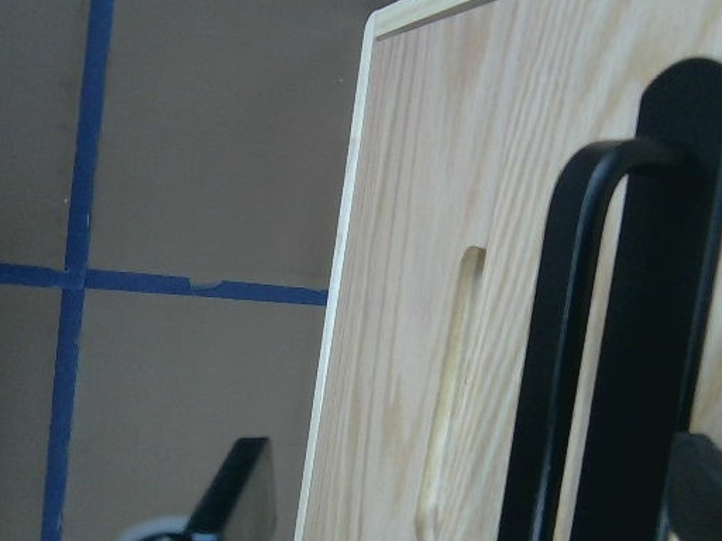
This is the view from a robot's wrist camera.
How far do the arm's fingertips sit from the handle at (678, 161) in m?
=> 0.084
